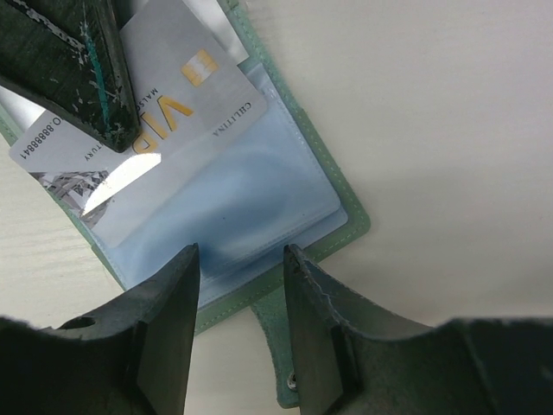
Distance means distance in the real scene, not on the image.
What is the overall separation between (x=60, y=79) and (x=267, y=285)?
0.108 m

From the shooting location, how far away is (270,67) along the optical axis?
0.473 ft

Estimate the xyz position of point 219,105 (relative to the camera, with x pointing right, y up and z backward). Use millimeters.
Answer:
(-22, 39, -142)

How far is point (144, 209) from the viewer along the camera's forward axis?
14.7 centimetres

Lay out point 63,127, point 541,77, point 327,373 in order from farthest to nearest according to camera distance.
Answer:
point 541,77, point 63,127, point 327,373

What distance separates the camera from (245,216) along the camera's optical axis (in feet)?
0.500

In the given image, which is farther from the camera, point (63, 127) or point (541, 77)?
point (541, 77)

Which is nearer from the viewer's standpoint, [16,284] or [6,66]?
[6,66]

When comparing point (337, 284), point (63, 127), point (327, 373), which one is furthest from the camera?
point (63, 127)

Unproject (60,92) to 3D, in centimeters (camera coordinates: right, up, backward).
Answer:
(-7.0, 3.7, -11.6)

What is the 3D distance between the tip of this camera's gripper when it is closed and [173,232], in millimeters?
29

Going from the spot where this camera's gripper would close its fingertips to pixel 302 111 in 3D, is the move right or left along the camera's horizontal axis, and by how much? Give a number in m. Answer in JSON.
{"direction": "right", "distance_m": 0.025}

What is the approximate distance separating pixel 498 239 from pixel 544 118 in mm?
52

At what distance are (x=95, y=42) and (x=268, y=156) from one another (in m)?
0.072

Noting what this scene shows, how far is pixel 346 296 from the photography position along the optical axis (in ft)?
0.307

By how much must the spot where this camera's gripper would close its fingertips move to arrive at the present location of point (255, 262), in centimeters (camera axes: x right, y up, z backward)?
(0.6, -0.5, -0.6)

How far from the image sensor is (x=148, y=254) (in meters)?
0.151

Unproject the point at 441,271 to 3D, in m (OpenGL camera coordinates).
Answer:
(0.071, -0.028, -0.167)

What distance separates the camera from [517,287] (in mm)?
172

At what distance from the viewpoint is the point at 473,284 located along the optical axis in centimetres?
17.0

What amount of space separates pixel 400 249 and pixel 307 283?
7.7 centimetres

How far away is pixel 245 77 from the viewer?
0.141 meters

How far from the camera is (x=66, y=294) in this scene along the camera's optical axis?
0.504 ft

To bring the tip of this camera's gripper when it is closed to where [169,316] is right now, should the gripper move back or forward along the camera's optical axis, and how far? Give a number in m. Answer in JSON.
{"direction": "back", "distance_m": 0.063}

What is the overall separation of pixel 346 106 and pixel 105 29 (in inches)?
3.56

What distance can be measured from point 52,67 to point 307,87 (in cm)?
9.0
